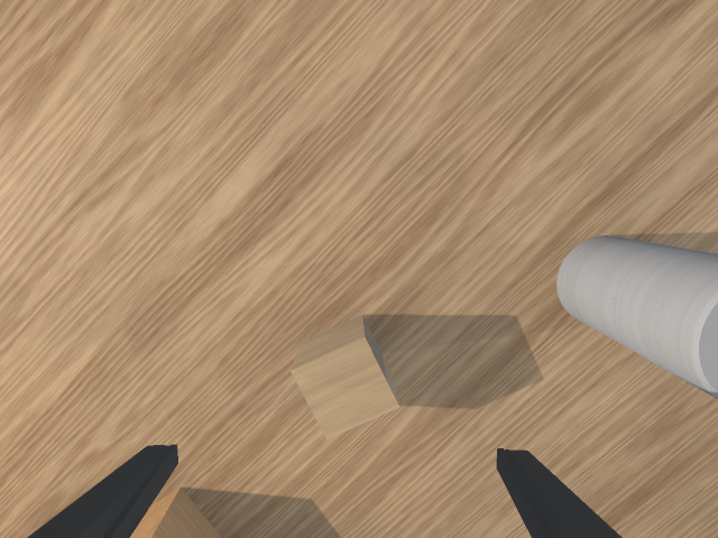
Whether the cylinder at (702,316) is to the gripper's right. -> Yes.
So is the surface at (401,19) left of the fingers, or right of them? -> Right.
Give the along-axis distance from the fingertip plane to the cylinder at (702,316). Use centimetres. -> 2.1 cm.
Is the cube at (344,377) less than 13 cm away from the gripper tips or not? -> Yes.
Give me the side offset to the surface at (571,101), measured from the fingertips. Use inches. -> 3.9 in right.
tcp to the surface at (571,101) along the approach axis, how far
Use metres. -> 0.108 m.
